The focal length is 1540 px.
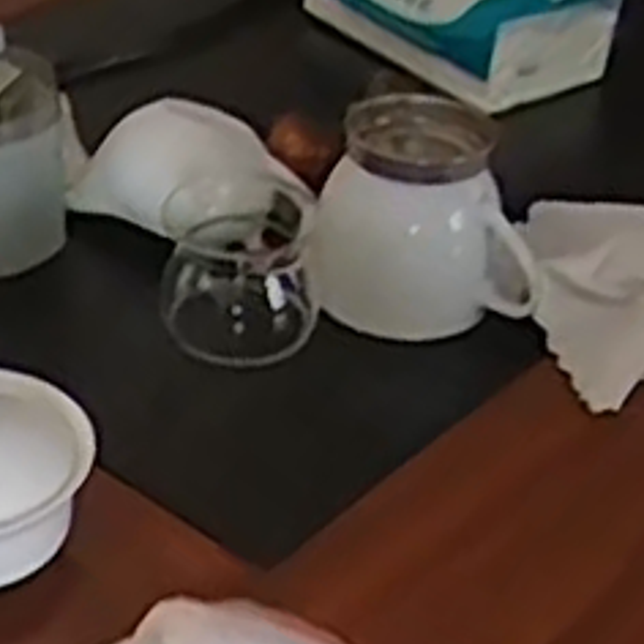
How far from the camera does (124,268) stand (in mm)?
669

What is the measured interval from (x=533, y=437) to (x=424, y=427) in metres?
0.090

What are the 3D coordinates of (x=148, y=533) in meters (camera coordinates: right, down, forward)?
(-0.060, 0.074, 0.533)

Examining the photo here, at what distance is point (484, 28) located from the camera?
79.1cm

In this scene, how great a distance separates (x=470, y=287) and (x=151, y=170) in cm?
14.2

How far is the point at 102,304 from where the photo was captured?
68.3 centimetres

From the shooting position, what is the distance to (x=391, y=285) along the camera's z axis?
647 millimetres

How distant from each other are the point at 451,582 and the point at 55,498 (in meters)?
0.132

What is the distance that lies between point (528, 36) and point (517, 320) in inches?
8.73

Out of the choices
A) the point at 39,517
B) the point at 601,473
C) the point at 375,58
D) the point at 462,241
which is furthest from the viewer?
the point at 375,58

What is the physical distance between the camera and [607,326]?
0.620m

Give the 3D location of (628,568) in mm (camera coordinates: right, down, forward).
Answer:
(102, 82, 523)

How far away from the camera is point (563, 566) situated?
0.520m

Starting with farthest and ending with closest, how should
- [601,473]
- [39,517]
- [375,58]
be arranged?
[375,58] > [601,473] > [39,517]

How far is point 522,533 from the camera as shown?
528 millimetres

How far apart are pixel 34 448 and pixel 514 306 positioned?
9.02 inches

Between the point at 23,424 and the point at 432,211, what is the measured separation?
0.205 metres

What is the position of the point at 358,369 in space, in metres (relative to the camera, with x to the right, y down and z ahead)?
(0.015, 0.020, 0.649)

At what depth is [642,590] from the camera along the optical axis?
52.3 centimetres

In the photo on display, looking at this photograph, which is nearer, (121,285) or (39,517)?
(39,517)

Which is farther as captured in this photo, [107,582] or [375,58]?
[375,58]

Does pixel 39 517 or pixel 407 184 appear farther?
pixel 407 184

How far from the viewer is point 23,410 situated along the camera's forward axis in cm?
49.8
